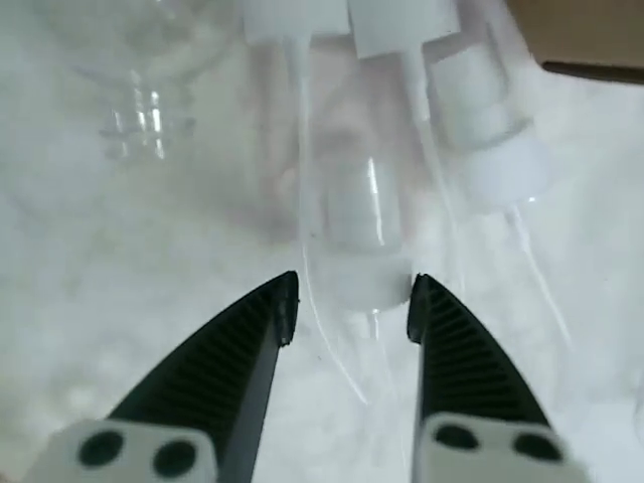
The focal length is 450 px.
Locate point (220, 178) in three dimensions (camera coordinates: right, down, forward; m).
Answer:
(-0.033, -0.019, 0.139)

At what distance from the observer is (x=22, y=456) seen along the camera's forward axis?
0.165 metres

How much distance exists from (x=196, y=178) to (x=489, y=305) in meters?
0.116

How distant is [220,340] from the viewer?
10.5 centimetres

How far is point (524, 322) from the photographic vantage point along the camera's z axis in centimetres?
17.8

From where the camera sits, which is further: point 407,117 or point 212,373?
point 407,117

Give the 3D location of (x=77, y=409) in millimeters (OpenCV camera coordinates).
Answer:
(-89, 59, 161)

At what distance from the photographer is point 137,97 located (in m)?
0.129

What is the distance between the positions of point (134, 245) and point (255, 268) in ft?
0.125

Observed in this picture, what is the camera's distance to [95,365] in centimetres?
15.6

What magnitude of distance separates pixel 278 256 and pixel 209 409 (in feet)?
0.228

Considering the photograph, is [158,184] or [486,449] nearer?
[486,449]

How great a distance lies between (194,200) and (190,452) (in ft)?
0.275

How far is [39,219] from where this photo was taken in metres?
0.137

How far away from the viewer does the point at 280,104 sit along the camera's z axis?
0.440 feet

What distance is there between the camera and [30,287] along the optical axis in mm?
144

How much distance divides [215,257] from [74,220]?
0.043 metres

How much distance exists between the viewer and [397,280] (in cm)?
14.6

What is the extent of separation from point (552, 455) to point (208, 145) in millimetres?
114

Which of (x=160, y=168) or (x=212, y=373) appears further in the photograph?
(x=160, y=168)

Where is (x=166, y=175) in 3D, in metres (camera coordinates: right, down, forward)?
(-0.049, -0.020, 0.137)
